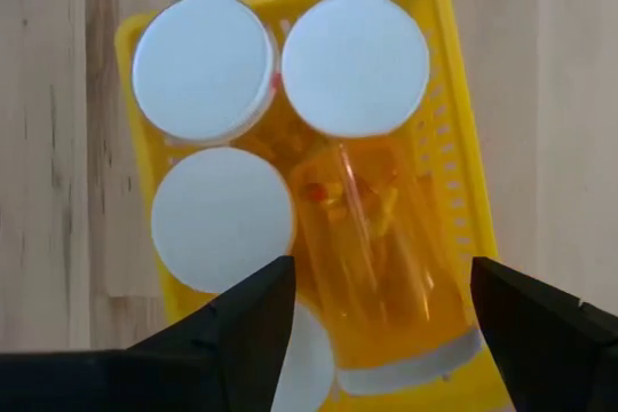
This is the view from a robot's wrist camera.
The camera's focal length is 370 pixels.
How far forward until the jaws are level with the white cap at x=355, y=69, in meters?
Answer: 0.023
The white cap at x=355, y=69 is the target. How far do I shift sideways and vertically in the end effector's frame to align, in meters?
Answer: left 0.010 / up 0.055
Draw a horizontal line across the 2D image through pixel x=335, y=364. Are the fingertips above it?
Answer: yes
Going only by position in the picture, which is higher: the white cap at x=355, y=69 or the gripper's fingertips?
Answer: the white cap at x=355, y=69
